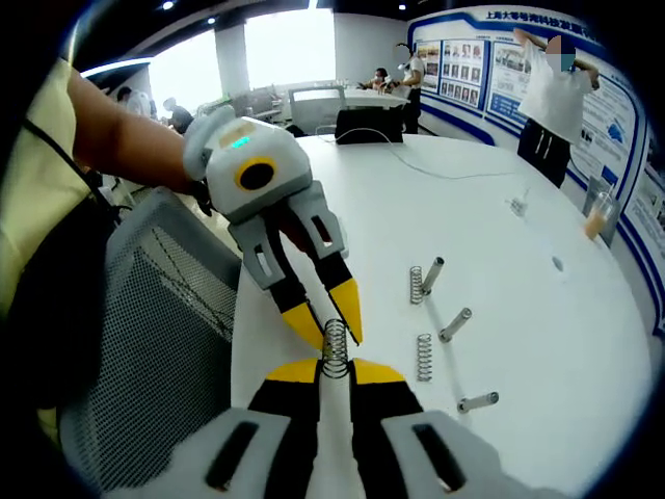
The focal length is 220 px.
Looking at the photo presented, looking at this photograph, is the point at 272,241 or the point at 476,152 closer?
the point at 272,241

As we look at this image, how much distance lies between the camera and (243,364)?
0.207 metres

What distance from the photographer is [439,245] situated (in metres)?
0.321

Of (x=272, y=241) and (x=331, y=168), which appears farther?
(x=331, y=168)

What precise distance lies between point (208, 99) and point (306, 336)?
5.072 metres

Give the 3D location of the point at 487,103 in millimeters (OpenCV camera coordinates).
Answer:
(1934, -1958, 1762)

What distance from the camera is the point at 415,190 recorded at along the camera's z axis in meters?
0.433

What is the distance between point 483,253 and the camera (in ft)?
1.012

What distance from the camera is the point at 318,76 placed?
3302mm

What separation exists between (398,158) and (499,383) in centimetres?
57.2

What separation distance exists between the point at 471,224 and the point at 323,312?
319 millimetres

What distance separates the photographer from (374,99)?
5.651ft

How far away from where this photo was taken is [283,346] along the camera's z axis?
0.223m

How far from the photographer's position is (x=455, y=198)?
1.376 ft

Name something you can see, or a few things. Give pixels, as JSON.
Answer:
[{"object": "mesh chair", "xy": [157, 344]}]

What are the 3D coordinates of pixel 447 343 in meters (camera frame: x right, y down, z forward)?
(0.128, 0.100, 0.216)

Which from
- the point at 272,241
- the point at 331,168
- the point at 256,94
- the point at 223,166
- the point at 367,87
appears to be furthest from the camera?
the point at 256,94

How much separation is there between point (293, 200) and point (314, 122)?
69.35 inches
